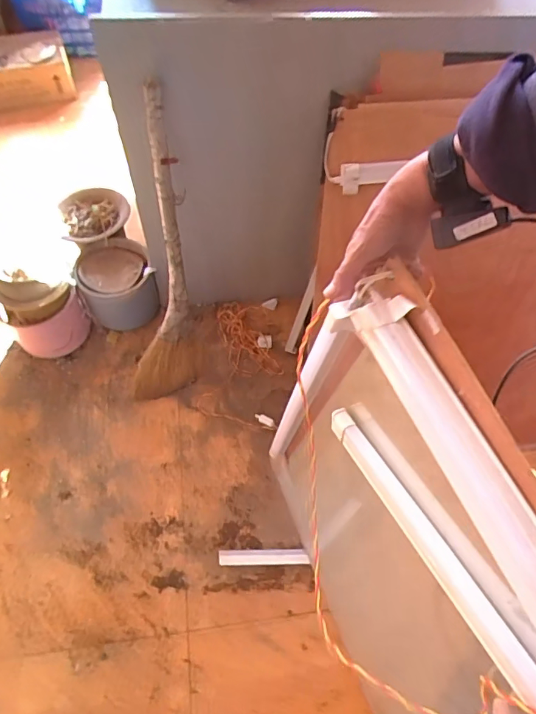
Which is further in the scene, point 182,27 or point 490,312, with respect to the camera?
point 490,312

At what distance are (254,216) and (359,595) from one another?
3.229 ft

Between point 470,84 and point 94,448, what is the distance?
114.5cm

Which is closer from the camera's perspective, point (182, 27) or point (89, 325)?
point (182, 27)

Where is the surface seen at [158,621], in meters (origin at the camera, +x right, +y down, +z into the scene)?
(-0.239, 0.576, 1.018)

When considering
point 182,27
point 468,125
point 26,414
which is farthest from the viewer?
point 26,414

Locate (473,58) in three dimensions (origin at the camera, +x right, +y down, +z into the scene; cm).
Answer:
(37.8, -55.2, 85.7)

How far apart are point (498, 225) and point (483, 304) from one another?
659 millimetres

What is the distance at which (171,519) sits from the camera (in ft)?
3.68

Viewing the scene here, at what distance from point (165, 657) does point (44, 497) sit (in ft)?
1.50

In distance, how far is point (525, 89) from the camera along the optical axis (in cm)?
36.0

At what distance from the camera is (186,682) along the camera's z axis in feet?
3.18

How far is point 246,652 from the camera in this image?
100.6 centimetres

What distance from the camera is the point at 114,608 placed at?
1025 millimetres

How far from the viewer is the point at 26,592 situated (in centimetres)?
102.5

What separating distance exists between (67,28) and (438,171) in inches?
74.96

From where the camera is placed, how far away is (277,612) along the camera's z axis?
1.04 m

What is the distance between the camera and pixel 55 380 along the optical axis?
4.145ft

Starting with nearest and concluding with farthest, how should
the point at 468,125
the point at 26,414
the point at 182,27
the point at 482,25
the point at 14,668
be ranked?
the point at 468,125 < the point at 182,27 < the point at 482,25 < the point at 14,668 < the point at 26,414

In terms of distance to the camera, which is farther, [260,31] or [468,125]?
[260,31]

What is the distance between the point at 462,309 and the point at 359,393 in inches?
20.23

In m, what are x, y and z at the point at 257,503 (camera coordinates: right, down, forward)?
(-0.025, 0.359, 1.145)

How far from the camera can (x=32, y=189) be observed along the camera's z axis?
1828 mm
